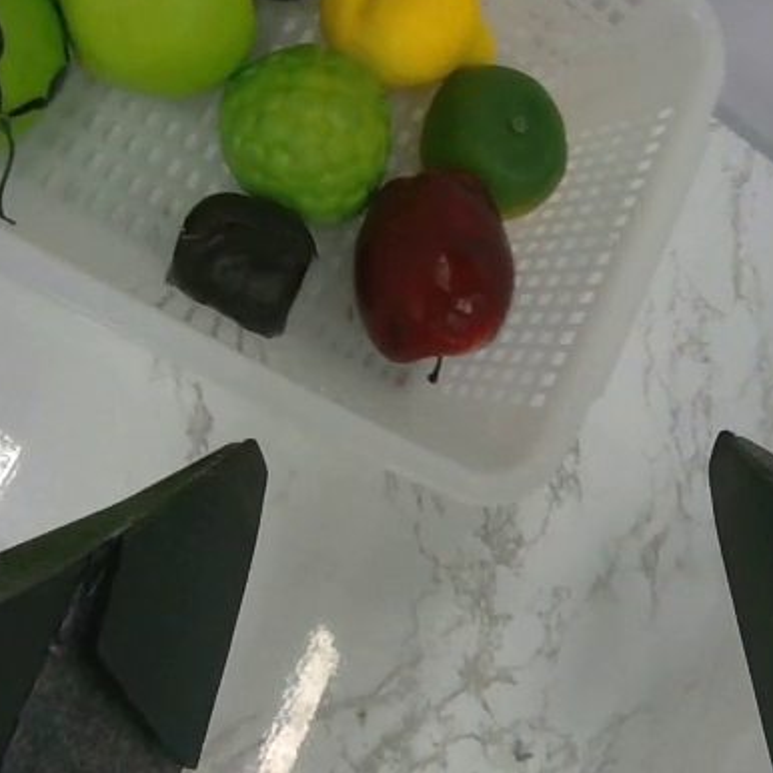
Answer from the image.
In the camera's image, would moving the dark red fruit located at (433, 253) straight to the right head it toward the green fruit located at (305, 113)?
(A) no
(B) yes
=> (A)
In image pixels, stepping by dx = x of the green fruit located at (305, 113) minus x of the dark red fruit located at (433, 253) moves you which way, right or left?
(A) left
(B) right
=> (A)
